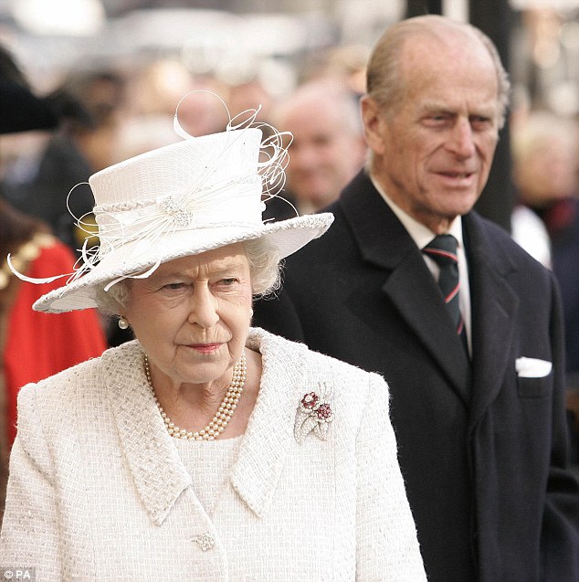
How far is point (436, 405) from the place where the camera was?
656 centimetres

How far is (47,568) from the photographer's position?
5133 mm

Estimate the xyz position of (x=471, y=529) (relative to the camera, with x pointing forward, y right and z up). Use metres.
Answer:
(6.61, 0.51, -0.67)

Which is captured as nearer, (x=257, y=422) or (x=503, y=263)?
(x=257, y=422)

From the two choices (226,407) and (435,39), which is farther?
(435,39)

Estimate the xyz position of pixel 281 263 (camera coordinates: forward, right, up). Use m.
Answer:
(6.59, -0.02, 0.08)

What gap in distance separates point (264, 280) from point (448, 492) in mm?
1245

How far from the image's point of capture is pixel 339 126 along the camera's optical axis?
39.6 feet

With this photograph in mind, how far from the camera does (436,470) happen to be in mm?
6551

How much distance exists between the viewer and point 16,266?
859cm

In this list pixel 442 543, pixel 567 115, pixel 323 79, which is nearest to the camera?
pixel 442 543

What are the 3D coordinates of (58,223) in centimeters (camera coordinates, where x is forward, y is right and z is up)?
(1245, -121, 35)

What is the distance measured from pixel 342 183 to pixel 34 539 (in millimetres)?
6998

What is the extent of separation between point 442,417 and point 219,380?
1191mm

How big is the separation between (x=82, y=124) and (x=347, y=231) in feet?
19.6

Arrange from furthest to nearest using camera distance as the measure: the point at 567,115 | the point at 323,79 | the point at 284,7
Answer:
the point at 284,7, the point at 567,115, the point at 323,79

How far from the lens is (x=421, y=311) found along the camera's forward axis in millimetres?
6656

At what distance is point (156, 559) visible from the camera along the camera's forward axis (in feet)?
16.9

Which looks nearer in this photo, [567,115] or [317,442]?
[317,442]

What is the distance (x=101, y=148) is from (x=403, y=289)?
8.01 m

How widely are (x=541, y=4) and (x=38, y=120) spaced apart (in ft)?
56.5

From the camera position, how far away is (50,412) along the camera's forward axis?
546 cm

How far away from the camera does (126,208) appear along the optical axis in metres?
5.25
